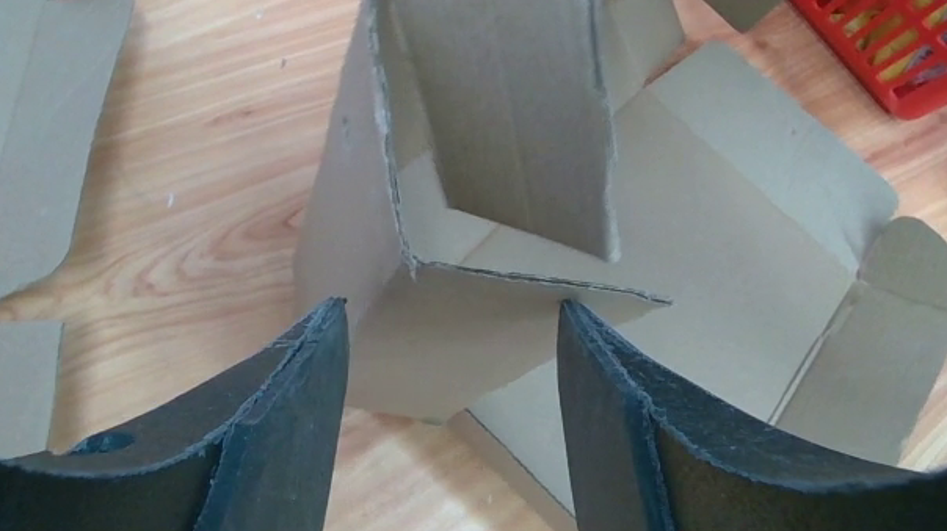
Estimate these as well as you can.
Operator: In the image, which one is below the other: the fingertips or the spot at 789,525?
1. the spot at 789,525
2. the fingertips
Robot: 1
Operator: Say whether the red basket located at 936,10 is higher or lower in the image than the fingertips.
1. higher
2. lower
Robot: 1
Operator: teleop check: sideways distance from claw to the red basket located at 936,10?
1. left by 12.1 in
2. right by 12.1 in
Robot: 2
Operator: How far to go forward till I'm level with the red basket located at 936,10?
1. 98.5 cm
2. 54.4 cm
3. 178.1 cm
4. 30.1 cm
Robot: 4
